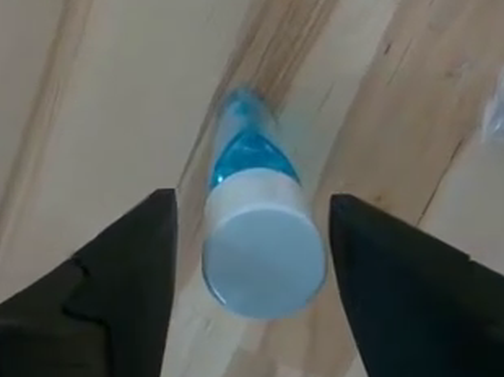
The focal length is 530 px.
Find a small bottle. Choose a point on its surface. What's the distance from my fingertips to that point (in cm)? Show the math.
Where the fingertips would meet: at (254, 214), depth ≈ 11.0 cm
Small bottle: at (264, 247), depth ≈ 9.1 cm
Forward = object depth − fingertip depth = 9.1 − 11.0 = -1.9 cm
Right of the fingertips ≈ 0.0 cm
Down from the fingertips ≈ 0.3 cm
Straight-line distance = √(forward² + right² + down²) = √((-1.9)² + 0.0² + 0.3²) = 1.9 cm
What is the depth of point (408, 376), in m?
0.073
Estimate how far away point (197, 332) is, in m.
0.197
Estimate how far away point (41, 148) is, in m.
0.181
